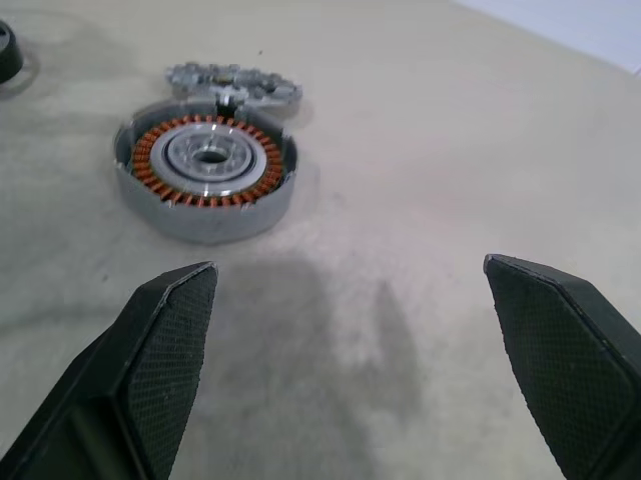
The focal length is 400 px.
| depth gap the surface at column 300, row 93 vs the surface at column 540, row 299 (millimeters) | 178 |
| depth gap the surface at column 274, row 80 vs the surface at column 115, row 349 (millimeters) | 188 |
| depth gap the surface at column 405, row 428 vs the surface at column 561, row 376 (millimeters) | 71 |
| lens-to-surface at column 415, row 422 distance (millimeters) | 143 |
